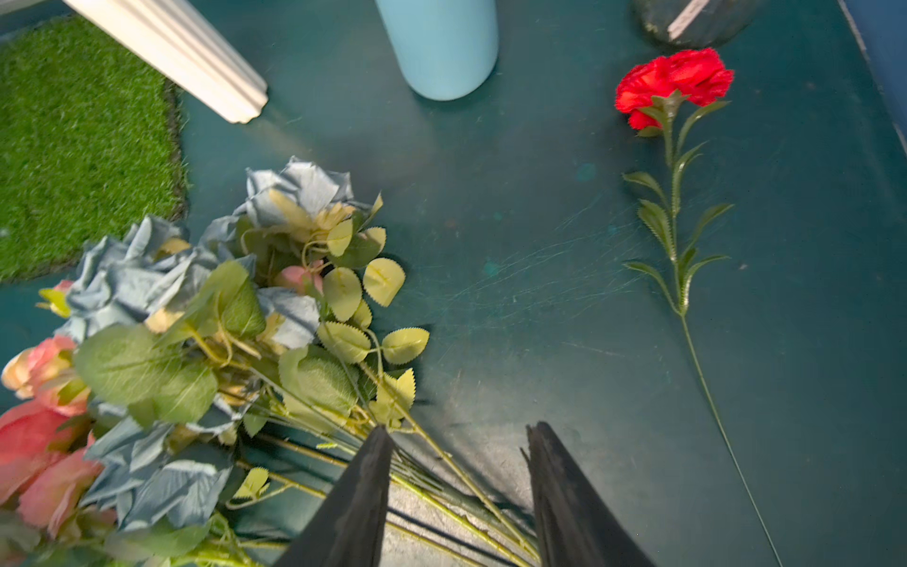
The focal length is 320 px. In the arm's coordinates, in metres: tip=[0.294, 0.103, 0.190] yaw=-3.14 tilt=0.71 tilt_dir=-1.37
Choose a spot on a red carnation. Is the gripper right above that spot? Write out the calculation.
Red carnation: at (675, 81)
Where the gripper would land: (490, 383)
Gap right in the picture ~ 0.145 m
Gap up in the picture ~ 0.210 m
Picture right, in the arm's axes = (cos(yaw), sin(yaw)) = (cos(-3.14), sin(-3.14)) = (-1.000, -0.002)
Picture up, in the arm's axes = (-sin(yaw), cos(yaw)) = (0.002, -1.000)
Move = gap right * picture right + gap up * picture up = 0.145 * (-1.000, -0.002) + 0.210 * (0.002, -1.000) = (-0.145, -0.210) m
New position = tip + move = (0.294, 0.103) + (-0.145, -0.210) = (0.149, -0.107) m
Distance to move = sqrt((-0.145)**2 + (-0.210)**2) = 0.255 m
Lined up (within 0.02 m)? 0.255 >= 0.02, so no
